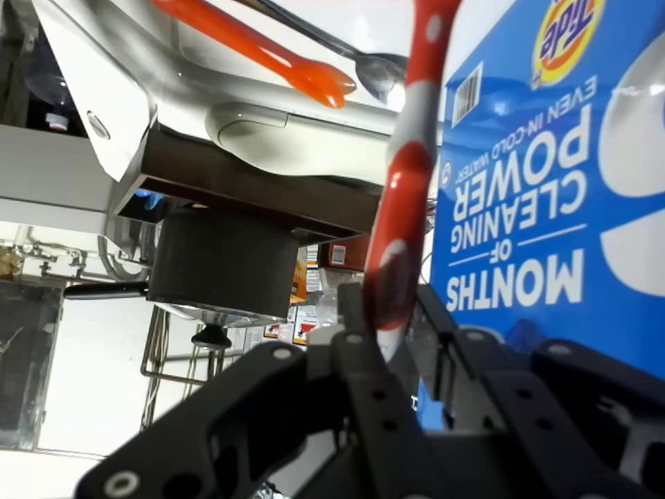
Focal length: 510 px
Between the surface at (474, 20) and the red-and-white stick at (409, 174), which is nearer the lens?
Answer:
The red-and-white stick at (409, 174)
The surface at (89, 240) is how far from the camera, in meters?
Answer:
~1.85 m
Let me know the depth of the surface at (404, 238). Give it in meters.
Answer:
~0.15 m
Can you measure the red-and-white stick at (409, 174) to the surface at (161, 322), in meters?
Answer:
~2.16 m
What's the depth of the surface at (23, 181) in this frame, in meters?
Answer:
~1.67 m
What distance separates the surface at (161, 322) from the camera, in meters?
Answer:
~2.14 m
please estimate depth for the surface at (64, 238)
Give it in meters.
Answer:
~1.85 m
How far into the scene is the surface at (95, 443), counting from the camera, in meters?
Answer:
~2.06 m
